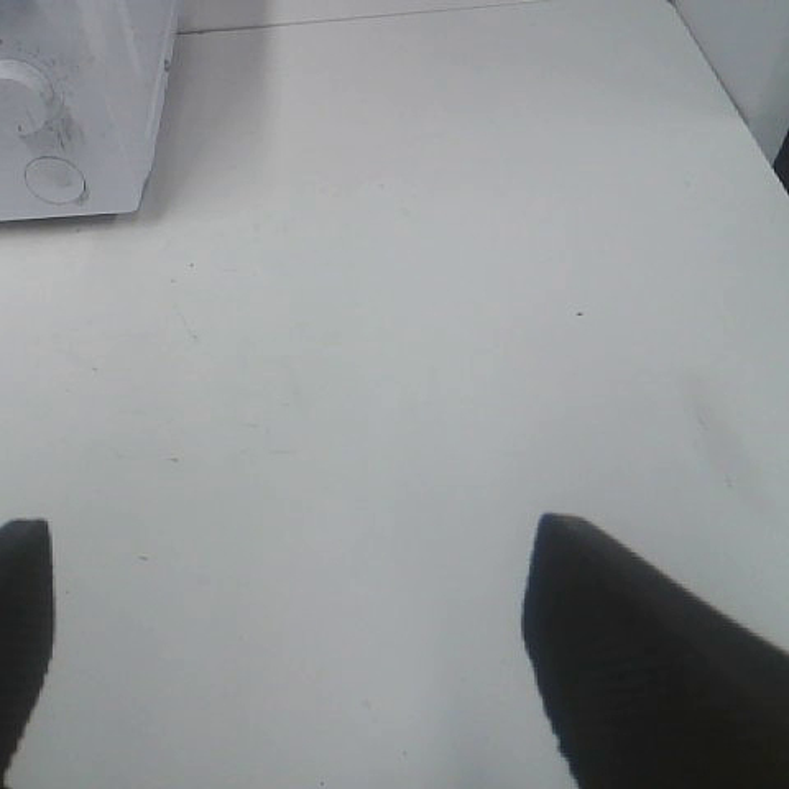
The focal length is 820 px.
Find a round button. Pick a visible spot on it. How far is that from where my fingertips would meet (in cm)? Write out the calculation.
Where the fingertips would meet: pixel (290, 576), depth: about 12.0 cm
Round button: pixel (53, 179), depth: about 50.3 cm
Forward = object depth - fingertip depth = 50.3 - 12.0 = 38.3 cm
Right of the fingertips: about -14.4 cm
Down from the fingertips: about -14.3 cm
Straight-line distance = sqrt(forward^2 + right^2 + down^2) = sqrt(38.3^2 + (-14.4)^2 + (-14.3)^2) = 43.3 cm
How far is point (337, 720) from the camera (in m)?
0.339
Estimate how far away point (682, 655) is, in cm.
8.1
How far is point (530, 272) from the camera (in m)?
0.486
